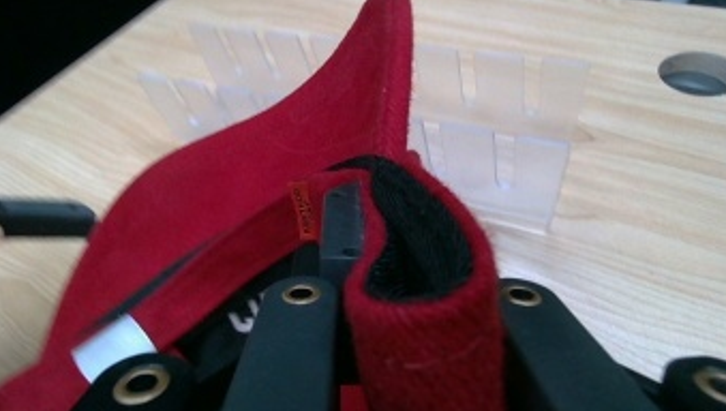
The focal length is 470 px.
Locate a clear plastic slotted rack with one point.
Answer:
(491, 142)

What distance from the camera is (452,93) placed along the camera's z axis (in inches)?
12.20

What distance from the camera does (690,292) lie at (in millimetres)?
238

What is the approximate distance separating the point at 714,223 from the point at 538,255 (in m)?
0.095

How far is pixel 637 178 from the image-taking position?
0.284 metres

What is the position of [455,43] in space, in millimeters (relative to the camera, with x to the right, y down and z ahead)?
(77, -136, 395)

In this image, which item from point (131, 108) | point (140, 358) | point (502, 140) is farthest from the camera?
point (131, 108)

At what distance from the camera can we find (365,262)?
0.078 m

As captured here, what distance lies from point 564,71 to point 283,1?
0.327 metres

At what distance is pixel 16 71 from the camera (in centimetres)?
55.1

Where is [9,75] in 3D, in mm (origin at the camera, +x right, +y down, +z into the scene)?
(-431, -158, 547)

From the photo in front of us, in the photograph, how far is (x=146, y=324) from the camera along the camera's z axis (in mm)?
120

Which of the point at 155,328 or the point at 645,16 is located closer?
the point at 155,328

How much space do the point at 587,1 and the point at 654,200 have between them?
0.213 m

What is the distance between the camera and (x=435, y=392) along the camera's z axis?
6.1cm

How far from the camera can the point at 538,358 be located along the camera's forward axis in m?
0.064

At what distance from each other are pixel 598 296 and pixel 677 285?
39 millimetres

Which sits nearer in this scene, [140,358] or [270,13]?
[140,358]
